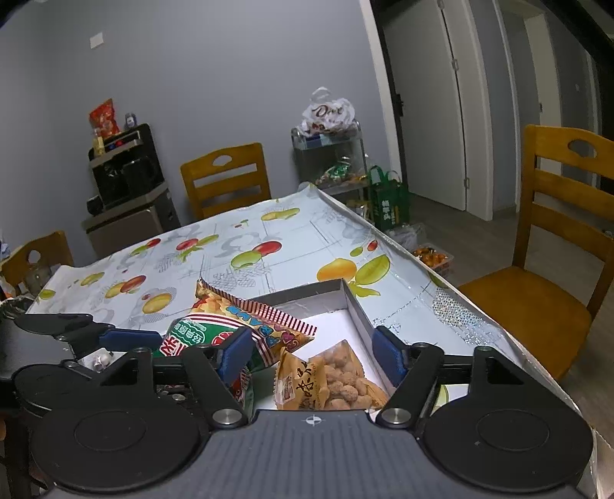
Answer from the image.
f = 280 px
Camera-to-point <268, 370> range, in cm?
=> 23.9
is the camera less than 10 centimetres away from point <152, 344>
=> No.
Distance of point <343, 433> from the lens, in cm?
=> 5.2
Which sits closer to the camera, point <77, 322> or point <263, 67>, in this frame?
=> point <77, 322>
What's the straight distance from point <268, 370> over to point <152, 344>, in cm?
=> 10.5
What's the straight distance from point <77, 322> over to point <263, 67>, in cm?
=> 153.1
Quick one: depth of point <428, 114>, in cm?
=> 216.9
